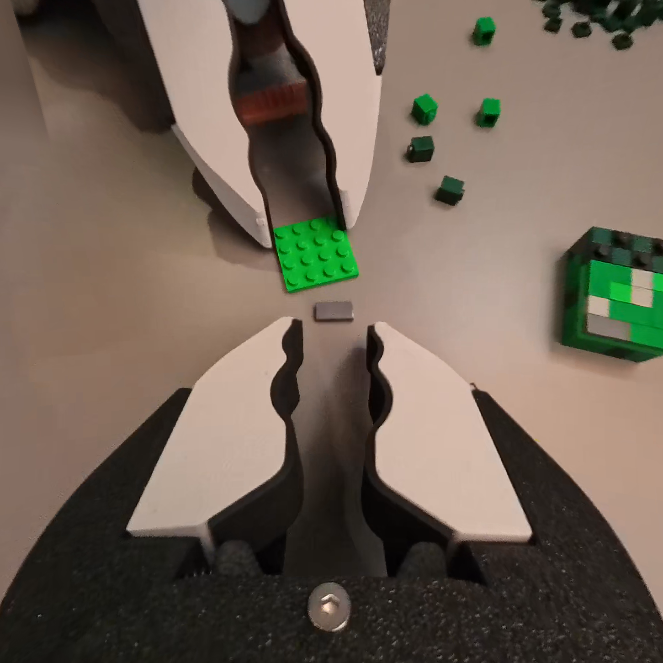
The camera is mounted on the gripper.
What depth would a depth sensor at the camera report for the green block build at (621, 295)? About 5.7 in from the camera.
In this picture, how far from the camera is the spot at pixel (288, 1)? It's 5.0 in away.
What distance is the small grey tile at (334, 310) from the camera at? The camera is 6.2 in from the small grey tile at (334, 310).
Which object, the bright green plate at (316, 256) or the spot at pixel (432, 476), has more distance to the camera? The bright green plate at (316, 256) is more distant.
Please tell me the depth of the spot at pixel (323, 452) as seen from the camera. 5.5 in or so.
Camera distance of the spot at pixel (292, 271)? Around 6.4 in.
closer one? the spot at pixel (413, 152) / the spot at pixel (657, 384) The spot at pixel (657, 384) is nearer the lens.
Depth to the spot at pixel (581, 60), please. Its depth is about 8.3 in.
